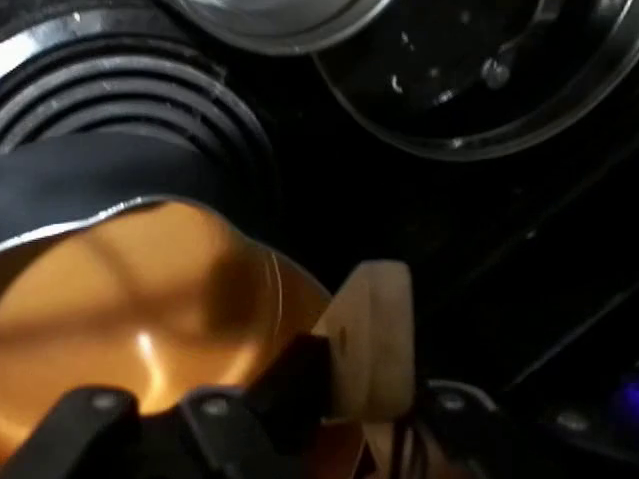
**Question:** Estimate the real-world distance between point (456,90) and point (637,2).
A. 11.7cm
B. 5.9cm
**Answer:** A. 11.7cm

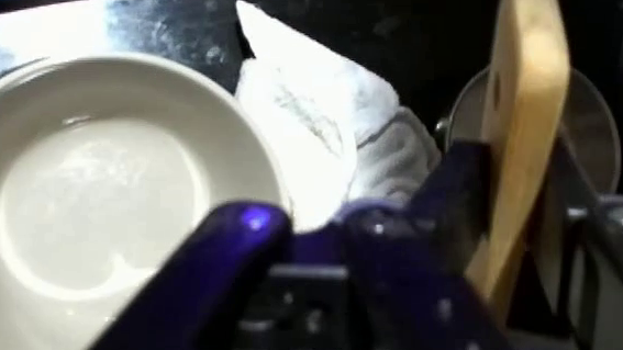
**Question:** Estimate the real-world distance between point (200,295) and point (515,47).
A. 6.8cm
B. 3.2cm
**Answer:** A. 6.8cm

